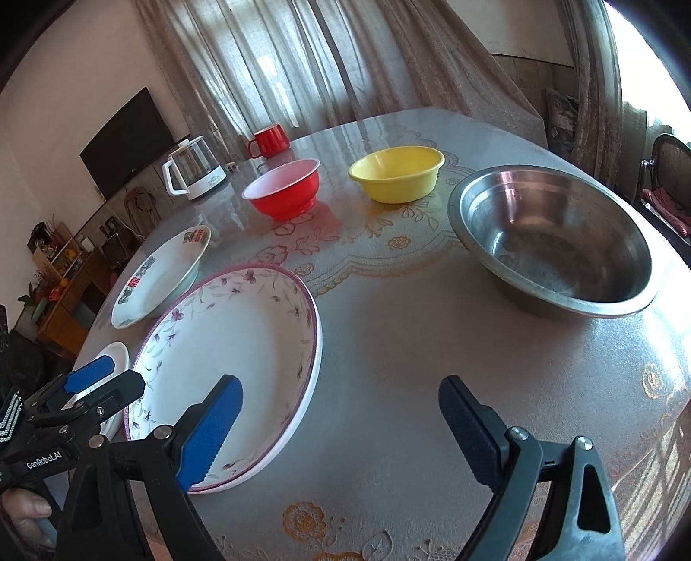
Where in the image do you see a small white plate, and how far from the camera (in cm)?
[117,356], 23.9 cm

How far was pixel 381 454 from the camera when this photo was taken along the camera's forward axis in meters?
0.13

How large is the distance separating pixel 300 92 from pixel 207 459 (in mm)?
1960

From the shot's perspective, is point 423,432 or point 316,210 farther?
point 316,210

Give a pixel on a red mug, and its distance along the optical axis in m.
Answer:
(270, 140), 0.641 m

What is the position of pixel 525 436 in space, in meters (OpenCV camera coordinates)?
(0.058, 0.042, 0.060)

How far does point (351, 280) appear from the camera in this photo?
8.97 inches

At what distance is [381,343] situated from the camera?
178 millimetres

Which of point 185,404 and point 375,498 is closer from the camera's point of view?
point 375,498

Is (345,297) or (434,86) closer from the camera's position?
(345,297)

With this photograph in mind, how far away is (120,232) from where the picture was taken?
1.85 m

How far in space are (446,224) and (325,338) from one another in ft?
0.54

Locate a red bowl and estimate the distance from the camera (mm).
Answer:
(287, 188), 293 mm

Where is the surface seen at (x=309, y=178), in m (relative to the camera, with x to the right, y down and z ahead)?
(-0.038, -0.154, 0.304)

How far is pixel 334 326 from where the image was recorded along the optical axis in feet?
0.66

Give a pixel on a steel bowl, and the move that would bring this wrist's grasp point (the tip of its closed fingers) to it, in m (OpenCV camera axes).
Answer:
[557,242], offset (0.198, -0.091, 0.048)

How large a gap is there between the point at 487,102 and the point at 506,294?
72.09 inches

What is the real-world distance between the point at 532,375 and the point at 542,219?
15.2 cm

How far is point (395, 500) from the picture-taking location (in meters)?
0.11

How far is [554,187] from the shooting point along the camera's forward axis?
0.532 ft

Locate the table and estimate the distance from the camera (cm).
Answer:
(410, 354), 16.6 cm

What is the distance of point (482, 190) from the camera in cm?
18.6

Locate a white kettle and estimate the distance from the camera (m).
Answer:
(192, 173), 0.602 m
